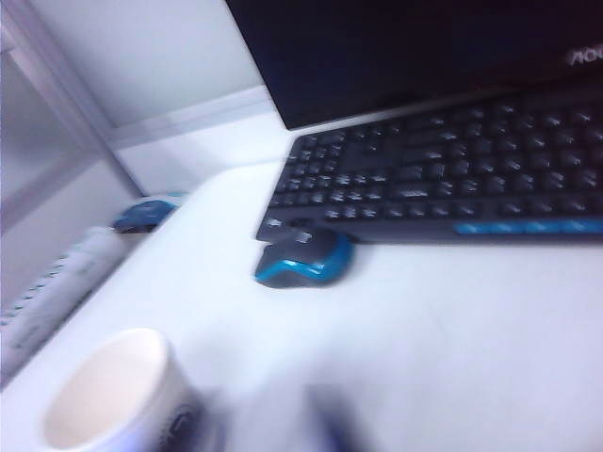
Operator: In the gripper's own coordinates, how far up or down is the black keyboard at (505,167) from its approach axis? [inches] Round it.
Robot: 2 down
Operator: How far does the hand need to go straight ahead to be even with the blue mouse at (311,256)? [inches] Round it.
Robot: 9
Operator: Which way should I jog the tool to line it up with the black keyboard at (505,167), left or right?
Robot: right
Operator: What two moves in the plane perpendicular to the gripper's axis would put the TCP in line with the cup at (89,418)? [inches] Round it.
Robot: 4 left, 5 down
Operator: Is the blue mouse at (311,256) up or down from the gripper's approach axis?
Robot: down
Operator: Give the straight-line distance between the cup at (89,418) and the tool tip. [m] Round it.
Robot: 0.19
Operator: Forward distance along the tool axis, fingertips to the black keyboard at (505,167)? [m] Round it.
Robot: 0.24
